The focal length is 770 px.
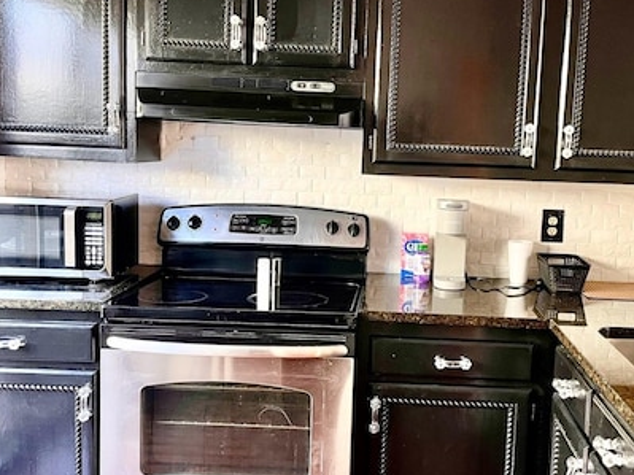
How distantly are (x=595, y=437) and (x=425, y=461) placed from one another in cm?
68

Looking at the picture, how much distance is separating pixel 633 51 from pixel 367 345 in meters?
1.23

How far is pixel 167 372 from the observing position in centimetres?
226

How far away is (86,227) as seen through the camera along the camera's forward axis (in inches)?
100

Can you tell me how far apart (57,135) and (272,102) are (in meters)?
0.72

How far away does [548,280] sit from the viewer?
2.51m

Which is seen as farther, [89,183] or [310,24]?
[89,183]

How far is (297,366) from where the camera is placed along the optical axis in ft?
7.27

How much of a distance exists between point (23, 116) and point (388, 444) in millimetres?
1564

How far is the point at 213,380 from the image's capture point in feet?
7.36

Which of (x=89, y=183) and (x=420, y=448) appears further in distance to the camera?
(x=89, y=183)

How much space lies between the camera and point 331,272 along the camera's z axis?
2.74m

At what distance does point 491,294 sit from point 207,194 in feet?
3.59

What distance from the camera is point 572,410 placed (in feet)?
6.40

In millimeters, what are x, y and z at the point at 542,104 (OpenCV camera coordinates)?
(717, -425, 2396)

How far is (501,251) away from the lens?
2772 millimetres

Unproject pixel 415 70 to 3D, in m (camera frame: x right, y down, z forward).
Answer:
(0.31, -0.53, 2.43)

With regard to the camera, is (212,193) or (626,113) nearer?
(626,113)

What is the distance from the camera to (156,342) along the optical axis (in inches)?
88.3

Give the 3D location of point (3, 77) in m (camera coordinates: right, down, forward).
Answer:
(-1.00, -0.52, 2.57)

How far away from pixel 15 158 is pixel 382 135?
135 centimetres
